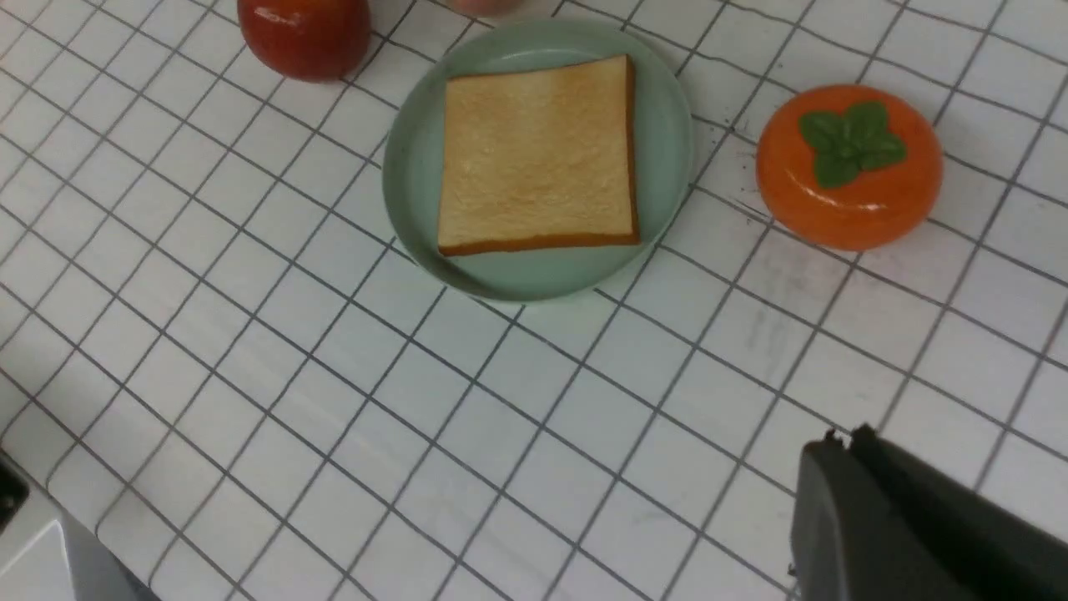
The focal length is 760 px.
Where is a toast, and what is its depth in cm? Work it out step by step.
Pixel: (539, 130)
Endpoints: (443, 161), (632, 149)
Size in pixels = √((632 − 443)² + (161 − 149)²) = 189 px
Real size ≈ 11.3 cm
Depth = focal length × real size / size in pixels = 760 × 11.3 / 189 = 45.4 cm
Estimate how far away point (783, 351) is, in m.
0.39
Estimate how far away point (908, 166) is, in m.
0.35
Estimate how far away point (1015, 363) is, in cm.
36.8
